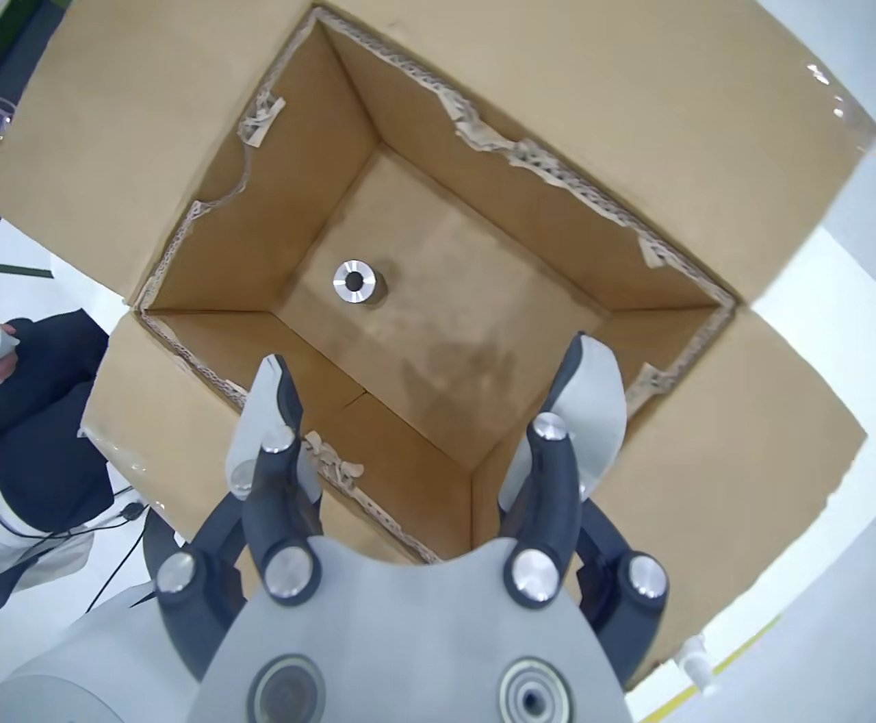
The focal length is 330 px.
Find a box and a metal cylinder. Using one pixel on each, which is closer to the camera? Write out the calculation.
Box: at (534, 181), depth ≈ 19.0 cm
Metal cylinder: at (357, 282), depth ≈ 30.3 cm
Depths: 19.0 < 30.3
Closer: box
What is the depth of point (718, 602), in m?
0.18
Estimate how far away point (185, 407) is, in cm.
21.3
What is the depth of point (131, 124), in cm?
18.4
